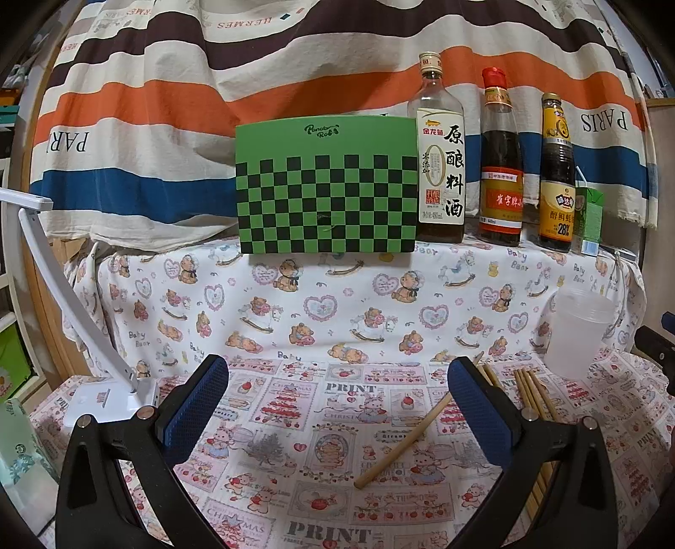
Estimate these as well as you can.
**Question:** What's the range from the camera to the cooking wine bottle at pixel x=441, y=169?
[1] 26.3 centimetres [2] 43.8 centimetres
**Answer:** [1] 26.3 centimetres

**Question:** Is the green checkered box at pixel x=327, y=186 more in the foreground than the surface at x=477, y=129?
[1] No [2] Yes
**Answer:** [2] Yes

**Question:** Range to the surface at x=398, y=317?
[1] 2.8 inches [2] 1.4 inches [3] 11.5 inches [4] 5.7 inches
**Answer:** [3] 11.5 inches

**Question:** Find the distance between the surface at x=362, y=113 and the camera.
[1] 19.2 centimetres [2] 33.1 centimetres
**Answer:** [2] 33.1 centimetres

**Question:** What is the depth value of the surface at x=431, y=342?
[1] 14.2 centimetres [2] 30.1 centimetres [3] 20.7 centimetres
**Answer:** [2] 30.1 centimetres

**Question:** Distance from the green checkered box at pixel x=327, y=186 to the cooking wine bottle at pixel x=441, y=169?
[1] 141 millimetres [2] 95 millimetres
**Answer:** [1] 141 millimetres

